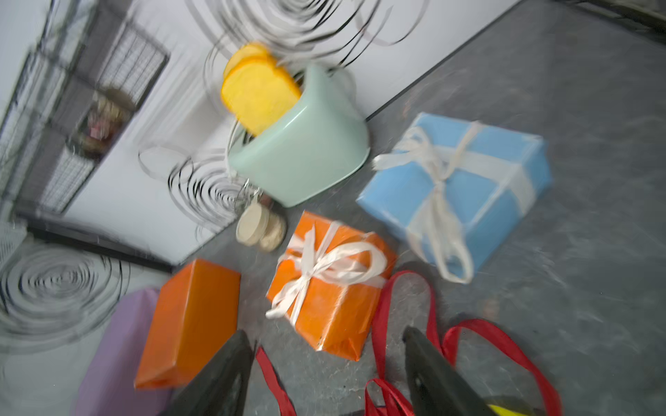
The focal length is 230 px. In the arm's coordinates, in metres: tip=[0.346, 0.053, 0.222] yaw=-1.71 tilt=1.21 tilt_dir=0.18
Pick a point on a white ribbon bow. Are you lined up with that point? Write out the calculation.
White ribbon bow: at (438, 223)
Where the gripper would land, going straight down: (463, 370)
Error right in the image: about 0.031 m, after correcting for the viewing angle (in raw pixels, the point is left of the landing spot)
Error up in the image: about 0.100 m
Image right, in the arm's axes = (cos(yaw), sin(yaw)) = (cos(-1.71), sin(-1.71)) = (-0.139, -0.990)
Image up, in the arm's axes = (-sin(yaw), cos(yaw)) = (0.990, -0.139)
Move = error right * image right + error up * image up = 0.031 * (-0.139, -0.990) + 0.100 * (0.990, -0.139) = (0.095, -0.045) m
Target = tip + move = (0.346, 0.053) + (0.095, -0.045) = (0.441, 0.008) m
Distance to move = sqrt(0.095^2 + (-0.045)^2) = 0.105 m
Lined up (within 0.02 m)? 0.105 >= 0.02, so no
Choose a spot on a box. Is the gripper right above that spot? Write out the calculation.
Box: at (493, 187)
Where the gripper would land, going straight down: (463, 370)
Error right in the image: about 0.082 m
Error up in the image: about 0.122 m
Image right, in the arm's axes = (cos(yaw), sin(yaw)) = (cos(-1.71), sin(-1.71)) = (-0.139, -0.990)
Image up, in the arm's axes = (-sin(yaw), cos(yaw)) = (0.990, -0.139)
Move = error right * image right + error up * image up = 0.082 * (-0.139, -0.990) + 0.122 * (0.990, -0.139) = (0.109, -0.098) m
Target = tip + move = (0.346, 0.053) + (0.109, -0.098) = (0.455, -0.045) m
Distance to move = sqrt(0.109^2 + (-0.098)^2) = 0.147 m
Lined up (within 0.02 m)? 0.147 >= 0.02, so no
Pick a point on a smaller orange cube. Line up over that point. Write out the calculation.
Smaller orange cube: at (195, 317)
Where the gripper would land, going straight down: (463, 370)
Error right in the image: about -0.396 m
Error up in the image: about 0.079 m
Image right, in the arm's axes = (cos(yaw), sin(yaw)) = (cos(-1.71), sin(-1.71)) = (-0.139, -0.990)
Image up, in the arm's axes = (-sin(yaw), cos(yaw)) = (0.990, -0.139)
Move = error right * image right + error up * image up = -0.396 * (-0.139, -0.990) + 0.079 * (0.990, -0.139) = (0.133, 0.381) m
Target = tip + move = (0.346, 0.053) + (0.133, 0.381) = (0.479, 0.434) m
Distance to move = sqrt(0.133^2 + 0.381^2) = 0.404 m
Lined up before moving (within 0.02 m)? 0.404 >= 0.02, so no
